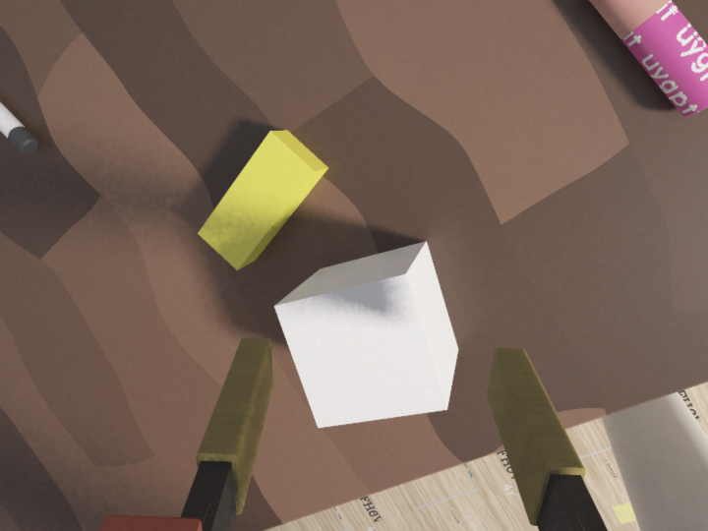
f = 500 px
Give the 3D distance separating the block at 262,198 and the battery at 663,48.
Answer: Around 6.5 inches, point to point.
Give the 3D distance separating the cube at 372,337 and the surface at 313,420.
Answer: Around 4.2 inches, point to point.
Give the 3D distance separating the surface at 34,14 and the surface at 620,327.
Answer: Around 12.8 inches, point to point.
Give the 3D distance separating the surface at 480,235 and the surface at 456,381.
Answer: Around 2.9 inches, point to point.
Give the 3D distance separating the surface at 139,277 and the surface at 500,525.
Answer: Around 48.4 inches, point to point.
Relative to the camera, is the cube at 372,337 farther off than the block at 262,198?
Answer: No.
